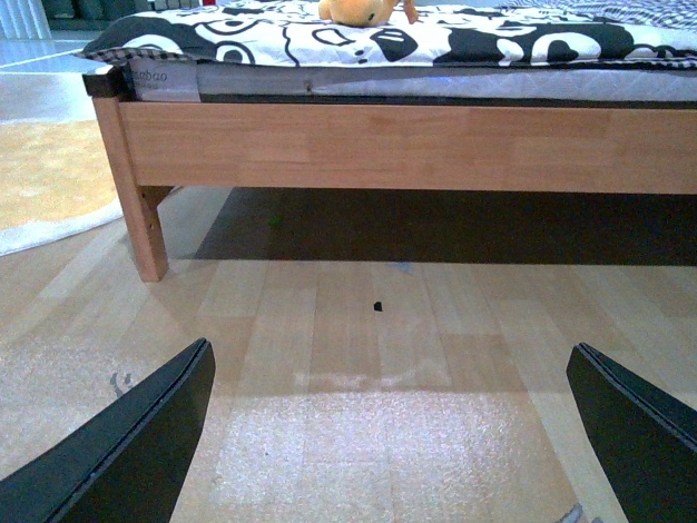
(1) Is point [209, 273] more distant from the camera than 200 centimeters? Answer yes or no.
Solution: No.
